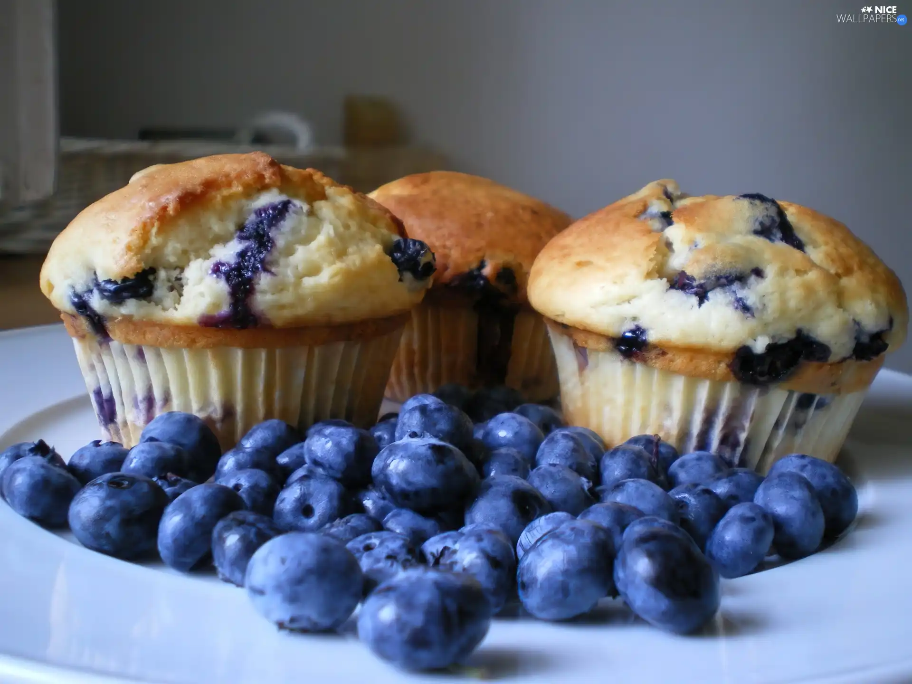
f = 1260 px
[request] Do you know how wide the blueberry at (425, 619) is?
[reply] 1.8 cm
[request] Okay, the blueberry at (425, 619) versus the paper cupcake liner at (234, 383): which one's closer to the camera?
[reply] the blueberry
